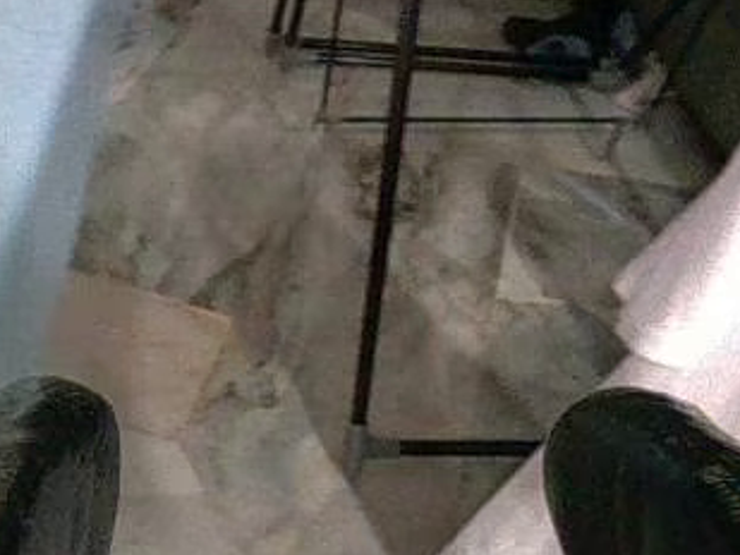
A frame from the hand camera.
The distance from the surface at (516, 336) to the surface at (307, 443) is 33.7 cm.
The surface at (27, 209) lies at roughly 19.7 cm from the camera.
From the viewpoint of this photo, the surface at (51, 281) is 19.7 cm away.
The surface at (307, 443) lies at roughly 105.9 cm from the camera.
